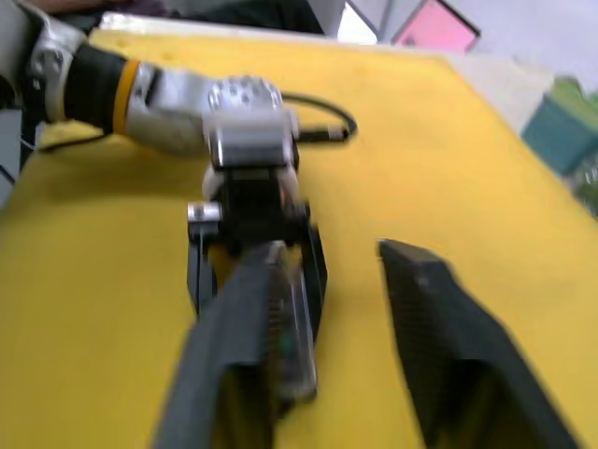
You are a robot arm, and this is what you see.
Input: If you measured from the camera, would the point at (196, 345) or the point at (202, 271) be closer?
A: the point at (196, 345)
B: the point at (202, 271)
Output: A
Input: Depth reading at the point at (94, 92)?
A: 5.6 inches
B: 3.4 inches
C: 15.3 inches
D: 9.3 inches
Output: D
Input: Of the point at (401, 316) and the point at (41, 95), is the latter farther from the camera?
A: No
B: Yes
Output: B
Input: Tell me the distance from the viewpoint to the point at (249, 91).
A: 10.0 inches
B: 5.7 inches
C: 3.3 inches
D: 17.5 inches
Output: A
